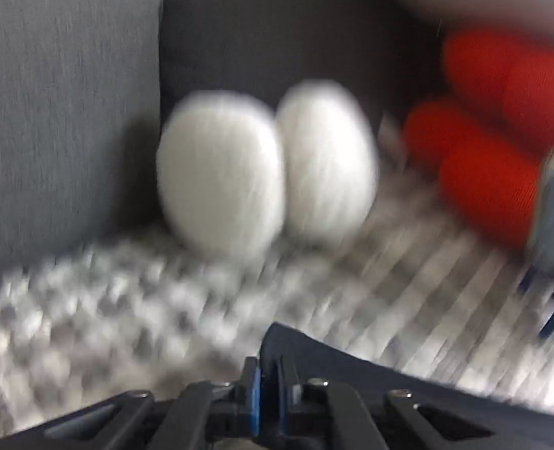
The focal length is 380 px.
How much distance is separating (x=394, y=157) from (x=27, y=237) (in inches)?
15.21

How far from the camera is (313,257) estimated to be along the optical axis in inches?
11.19

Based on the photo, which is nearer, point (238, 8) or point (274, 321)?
point (274, 321)

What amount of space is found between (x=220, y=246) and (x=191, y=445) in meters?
0.193

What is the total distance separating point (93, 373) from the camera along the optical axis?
0.179 meters

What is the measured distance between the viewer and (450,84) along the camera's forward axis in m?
0.406

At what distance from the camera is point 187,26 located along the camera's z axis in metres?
0.304

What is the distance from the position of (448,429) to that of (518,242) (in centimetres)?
30.7

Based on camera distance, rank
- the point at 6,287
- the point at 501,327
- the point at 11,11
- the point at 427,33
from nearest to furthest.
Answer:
the point at 11,11 → the point at 6,287 → the point at 501,327 → the point at 427,33

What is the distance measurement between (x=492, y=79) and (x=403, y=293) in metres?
0.253

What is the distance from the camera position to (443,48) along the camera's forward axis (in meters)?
0.393

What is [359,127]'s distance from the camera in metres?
0.260

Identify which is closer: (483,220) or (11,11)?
(11,11)

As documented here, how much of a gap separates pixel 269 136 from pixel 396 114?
285 mm

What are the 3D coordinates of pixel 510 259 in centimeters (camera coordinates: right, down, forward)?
(22.8, 2.6, 32.0)

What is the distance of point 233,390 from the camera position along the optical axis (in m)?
0.102

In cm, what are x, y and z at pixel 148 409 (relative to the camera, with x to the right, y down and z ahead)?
(-3.3, 4.6, 8.4)

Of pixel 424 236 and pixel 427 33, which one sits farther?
pixel 427 33

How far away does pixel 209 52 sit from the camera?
1.050 ft

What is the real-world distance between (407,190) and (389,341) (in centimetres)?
20.8

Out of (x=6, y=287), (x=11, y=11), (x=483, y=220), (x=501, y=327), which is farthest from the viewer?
(x=483, y=220)

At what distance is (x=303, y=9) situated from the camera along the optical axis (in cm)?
35.8

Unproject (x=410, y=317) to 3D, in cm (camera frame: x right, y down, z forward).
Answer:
(9.4, 6.3, 24.9)
